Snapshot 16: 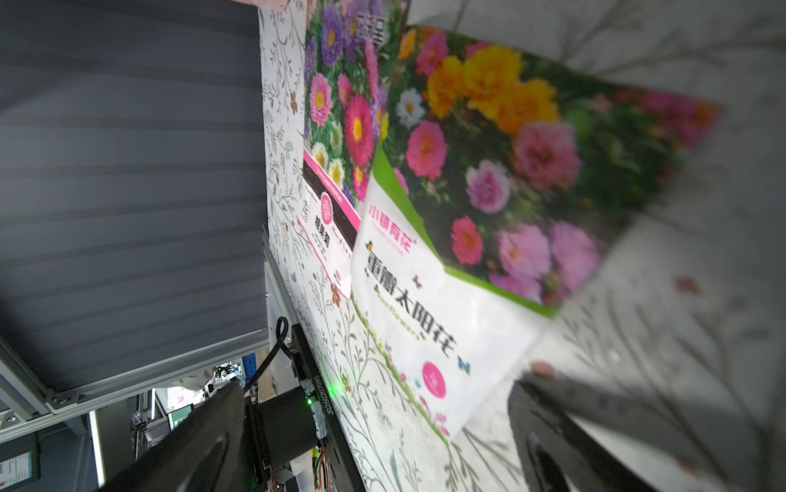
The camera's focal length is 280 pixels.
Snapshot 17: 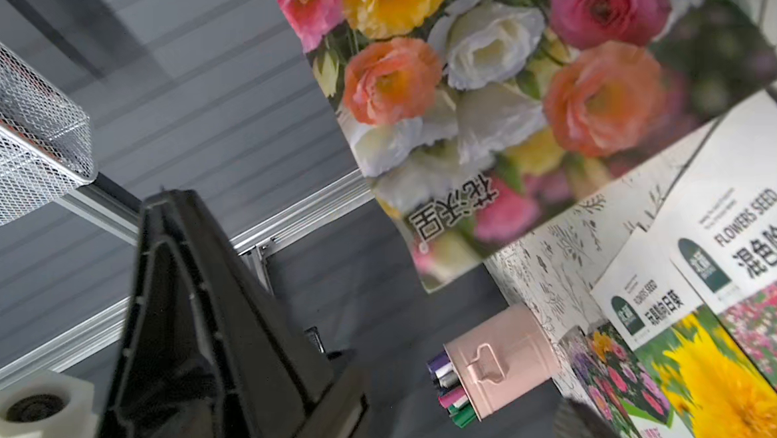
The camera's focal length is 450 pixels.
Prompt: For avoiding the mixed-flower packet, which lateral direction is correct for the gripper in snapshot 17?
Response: left

